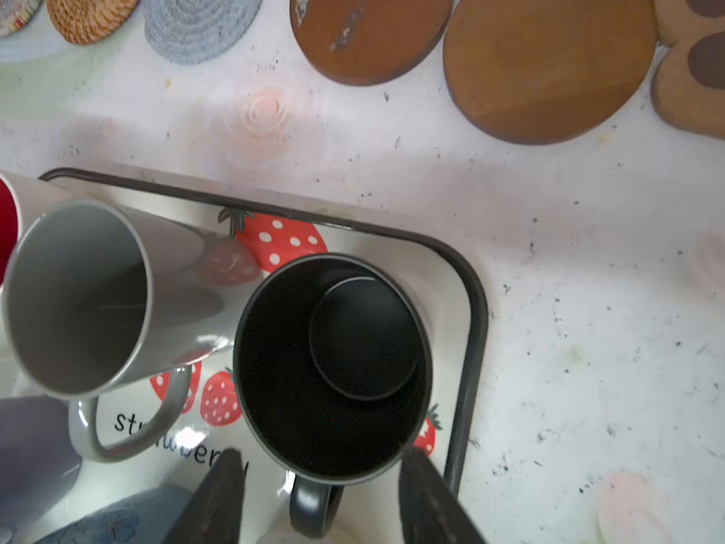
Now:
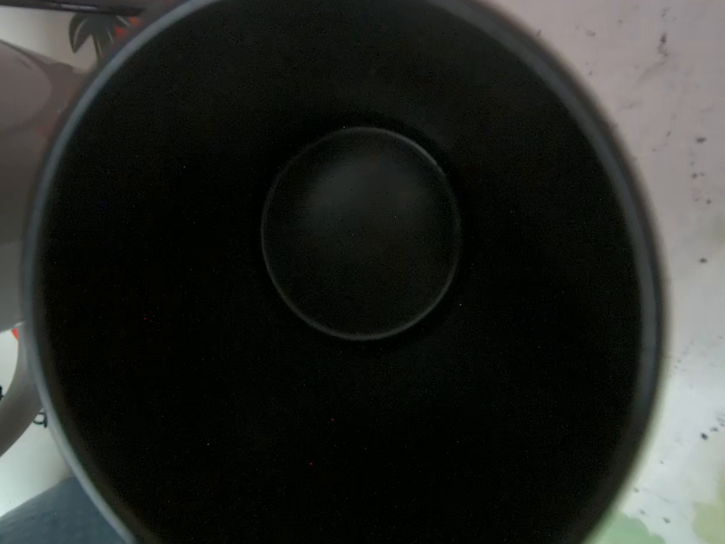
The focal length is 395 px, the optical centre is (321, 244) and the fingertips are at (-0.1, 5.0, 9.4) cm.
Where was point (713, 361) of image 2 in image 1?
[580, 437]
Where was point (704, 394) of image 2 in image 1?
[577, 460]
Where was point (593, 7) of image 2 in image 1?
[493, 225]
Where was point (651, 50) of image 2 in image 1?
[525, 250]
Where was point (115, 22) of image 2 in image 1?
[245, 213]
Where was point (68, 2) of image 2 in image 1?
[220, 201]
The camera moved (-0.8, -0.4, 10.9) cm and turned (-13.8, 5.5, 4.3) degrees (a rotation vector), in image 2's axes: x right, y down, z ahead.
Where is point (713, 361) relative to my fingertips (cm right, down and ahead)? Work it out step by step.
In image 1: (580, 437)
Lens distortion: small
Corrected for the turn = (580, 437) rotated by (13.8, -5.5, -4.3) degrees = (521, 307)
Shift in x = 521 - 713 = -192 px
Pixels from centre = 521 - 321 = 200 px
Depth = (focal length * move right - pixels from centre * move ahead) / shift = (395 * (-0.8) - 200 * 10.9) / (-192) = (-316 - 2180) / (-192) = -2496 / (-192) = 13.0 cm
Right of the camera ≈ 13.0 cm
Down from the camera ≈ 3.6 cm
Offset = (right, down, depth) - fingertips = (13.0, 3.6, 13.0) - (-0.1, 5.0, 9.4) = (13.1, -1.4, 3.6) cm
Would closing now pinch that exact spot? no
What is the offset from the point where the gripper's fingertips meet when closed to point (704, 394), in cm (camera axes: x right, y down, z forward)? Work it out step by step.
In image 1: (577, 460)
Lens distortion: small
Corrected for the turn = (577, 460) rotated by (13.8, -5.5, -4.3) degrees = (517, 326)
Shift in x = 517 - 704 = -187 px
Pixels from centre = 517 - 321 = 196 px
Depth = (focal length * move right - pixels from centre * move ahead) / shift = (395 * (-0.8) - 196 * 10.9) / (-187) = (-316 - 2136.4) / (-187) = -2452.4 / (-187) = 13.1 cm
Right of the camera ≈ 12.8 cm
Down from the camera ≈ 4.7 cm
Offset = (right, down, depth) - fingertips = (12.8, 4.7, 13.1) - (-0.1, 5.0, 9.4) = (12.9, -0.3, 3.7) cm
Would closing now pinch that exact spot? no
